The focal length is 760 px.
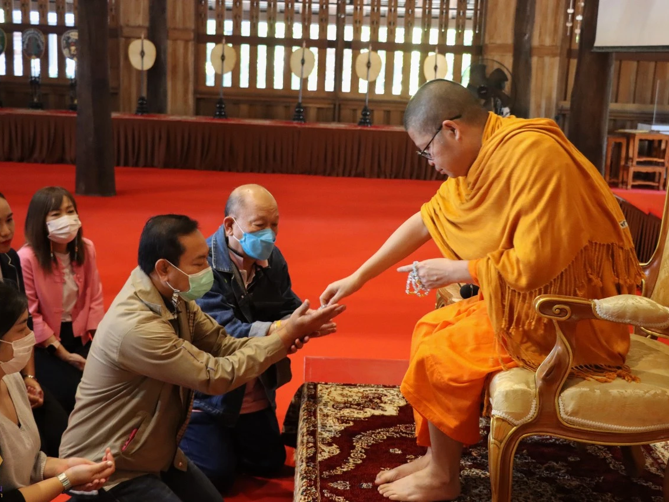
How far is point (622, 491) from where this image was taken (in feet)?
7.24

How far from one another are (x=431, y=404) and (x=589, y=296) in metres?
0.48

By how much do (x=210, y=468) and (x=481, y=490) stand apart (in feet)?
2.64

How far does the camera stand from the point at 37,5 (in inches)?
432

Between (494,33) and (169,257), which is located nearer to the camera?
(169,257)

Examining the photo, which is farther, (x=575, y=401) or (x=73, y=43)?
(x=73, y=43)

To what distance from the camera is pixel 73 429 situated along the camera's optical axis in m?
1.83

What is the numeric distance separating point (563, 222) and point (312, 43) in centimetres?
975

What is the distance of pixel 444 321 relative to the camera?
2097 millimetres

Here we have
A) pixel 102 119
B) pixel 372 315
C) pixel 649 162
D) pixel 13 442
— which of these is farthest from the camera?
pixel 649 162

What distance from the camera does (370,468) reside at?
2220 mm

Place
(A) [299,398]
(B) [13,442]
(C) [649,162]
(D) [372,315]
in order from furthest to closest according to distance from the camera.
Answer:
1. (C) [649,162]
2. (D) [372,315]
3. (A) [299,398]
4. (B) [13,442]

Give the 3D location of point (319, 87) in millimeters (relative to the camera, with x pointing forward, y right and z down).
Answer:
(11147, -225, -2405)

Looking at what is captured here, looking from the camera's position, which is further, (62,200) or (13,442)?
(62,200)

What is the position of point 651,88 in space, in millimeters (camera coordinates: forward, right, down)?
(10582, 4405, -2256)

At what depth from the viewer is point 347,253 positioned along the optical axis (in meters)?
5.37

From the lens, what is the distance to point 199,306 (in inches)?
85.3

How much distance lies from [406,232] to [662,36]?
12.6 feet

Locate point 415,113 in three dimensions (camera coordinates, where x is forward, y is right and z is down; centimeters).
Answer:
(201, 21, -36)

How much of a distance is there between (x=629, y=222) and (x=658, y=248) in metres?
3.01

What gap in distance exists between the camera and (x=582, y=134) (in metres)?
6.06

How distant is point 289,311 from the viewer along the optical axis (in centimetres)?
258

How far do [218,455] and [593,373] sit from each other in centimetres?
114
